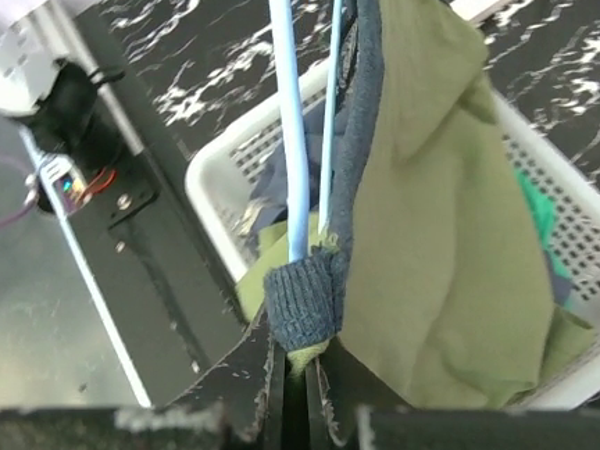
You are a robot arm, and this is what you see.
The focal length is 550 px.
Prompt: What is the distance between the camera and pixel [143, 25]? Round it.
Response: 75 centimeters

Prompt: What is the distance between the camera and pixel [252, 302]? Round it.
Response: 42 centimeters

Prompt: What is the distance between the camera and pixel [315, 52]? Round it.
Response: 66 centimeters

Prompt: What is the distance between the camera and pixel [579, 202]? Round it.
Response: 41 centimeters

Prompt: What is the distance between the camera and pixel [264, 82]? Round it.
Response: 66 centimeters

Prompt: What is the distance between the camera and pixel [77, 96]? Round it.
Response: 56 centimeters

